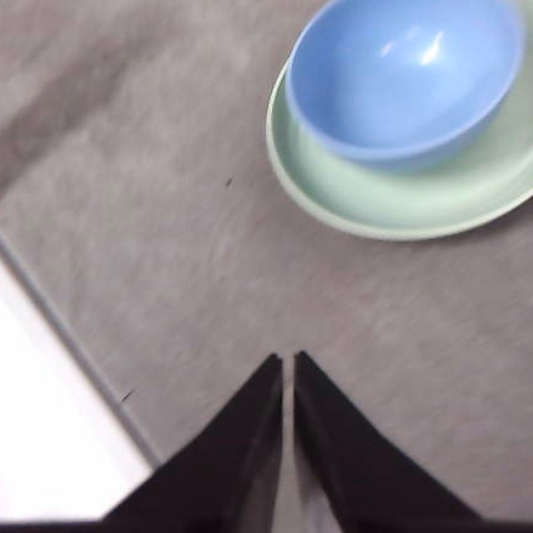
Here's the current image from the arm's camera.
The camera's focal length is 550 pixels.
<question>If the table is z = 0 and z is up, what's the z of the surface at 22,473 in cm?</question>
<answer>0.0</answer>
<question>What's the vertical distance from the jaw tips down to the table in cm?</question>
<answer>19.1</answer>
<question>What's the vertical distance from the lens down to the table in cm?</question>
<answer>31.0</answer>
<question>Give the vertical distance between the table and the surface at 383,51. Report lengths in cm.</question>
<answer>1.9</answer>
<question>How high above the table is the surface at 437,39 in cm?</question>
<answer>2.1</answer>
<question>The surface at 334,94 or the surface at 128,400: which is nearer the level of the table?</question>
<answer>surface at 128,400</answer>
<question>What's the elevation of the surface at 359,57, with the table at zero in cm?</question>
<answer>2.3</answer>
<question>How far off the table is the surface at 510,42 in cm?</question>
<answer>5.4</answer>
